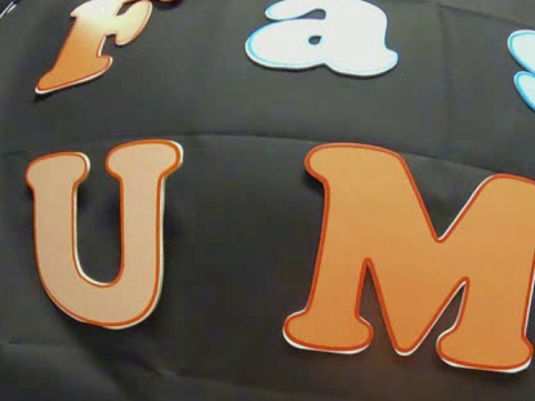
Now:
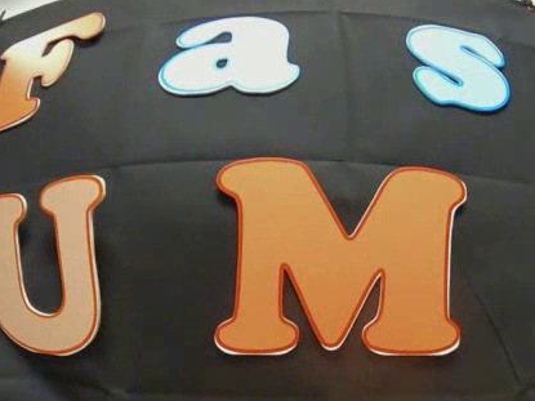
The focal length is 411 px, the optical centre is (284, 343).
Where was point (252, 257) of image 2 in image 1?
[334, 247]
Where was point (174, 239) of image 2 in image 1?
[252, 219]
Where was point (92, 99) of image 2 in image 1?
[171, 62]
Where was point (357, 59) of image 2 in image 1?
[457, 55]
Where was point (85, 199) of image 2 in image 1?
[159, 165]
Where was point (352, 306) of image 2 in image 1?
[432, 311]
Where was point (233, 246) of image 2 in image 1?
[316, 234]
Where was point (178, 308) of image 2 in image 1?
[247, 294]
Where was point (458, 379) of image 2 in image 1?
[520, 398]
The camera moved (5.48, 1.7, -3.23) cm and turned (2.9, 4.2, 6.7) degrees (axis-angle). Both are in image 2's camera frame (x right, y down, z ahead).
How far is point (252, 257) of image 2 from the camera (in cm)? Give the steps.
Same point in image 1: (334, 247)
Lens distortion: too large to triangulate
Depth ≈ 54.4 cm
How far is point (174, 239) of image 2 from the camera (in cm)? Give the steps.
Same point in image 1: (252, 219)
Lens distortion: too large to triangulate
Depth ≈ 54.6 cm
